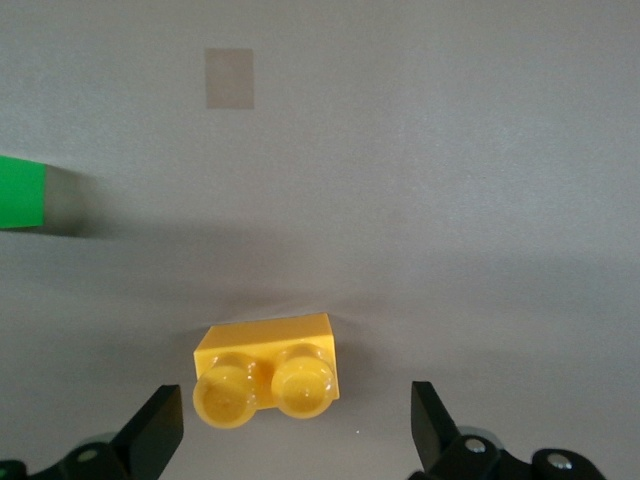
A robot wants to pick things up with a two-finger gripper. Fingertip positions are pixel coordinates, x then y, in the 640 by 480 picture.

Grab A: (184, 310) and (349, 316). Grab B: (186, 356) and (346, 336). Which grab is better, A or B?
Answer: B

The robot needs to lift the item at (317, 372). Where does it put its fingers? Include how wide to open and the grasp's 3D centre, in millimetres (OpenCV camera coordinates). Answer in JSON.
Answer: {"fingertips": [[263, 310], [274, 413]], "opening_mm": 52, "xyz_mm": [-26, 57, 186]}

